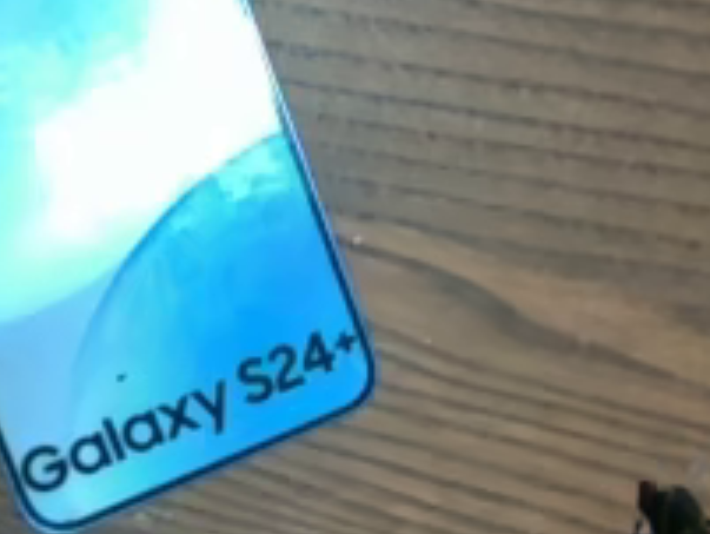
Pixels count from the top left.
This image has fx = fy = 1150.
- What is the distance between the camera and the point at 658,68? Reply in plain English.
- From the lens, the point at 658,68 is about 0.259 m away.
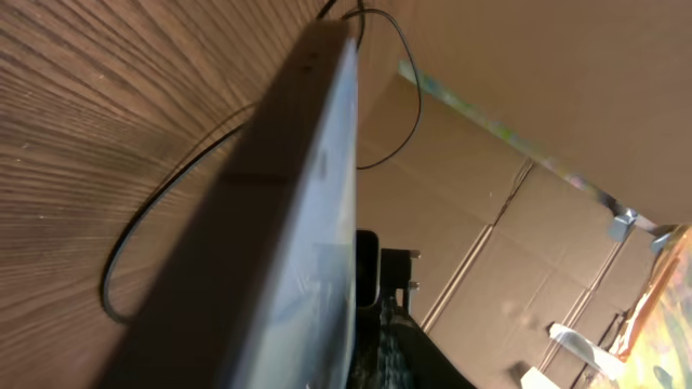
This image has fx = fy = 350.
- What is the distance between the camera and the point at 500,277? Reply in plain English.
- From the lens, the point at 500,277 is about 0.933 m away.
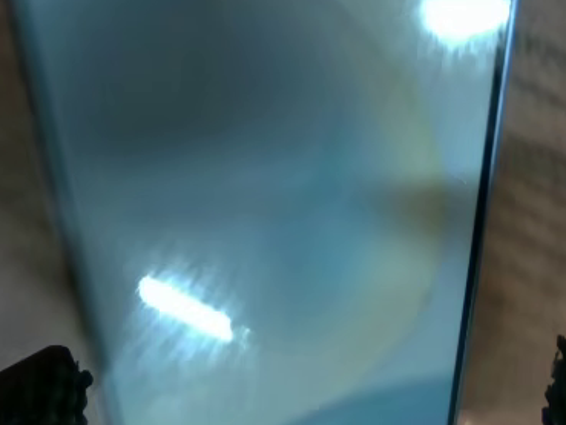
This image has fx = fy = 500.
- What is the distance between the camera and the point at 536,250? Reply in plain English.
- From the lens, the point at 536,250 is about 0.105 m away.
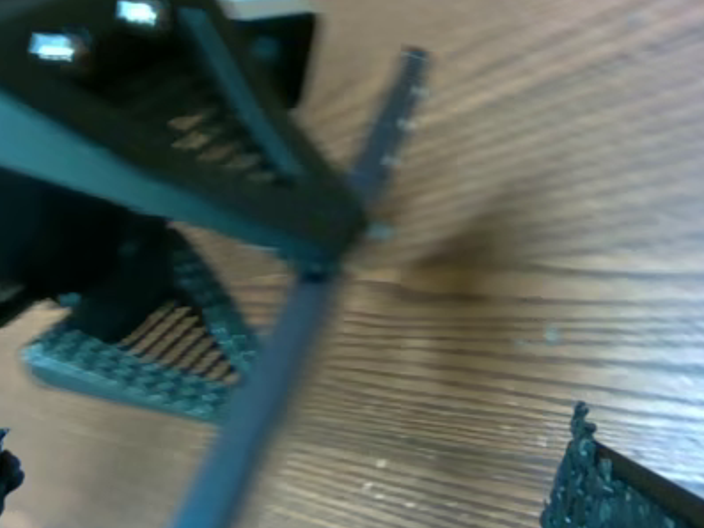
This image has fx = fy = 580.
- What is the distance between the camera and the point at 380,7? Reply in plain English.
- From the lens, the point at 380,7 is about 0.343 m away.
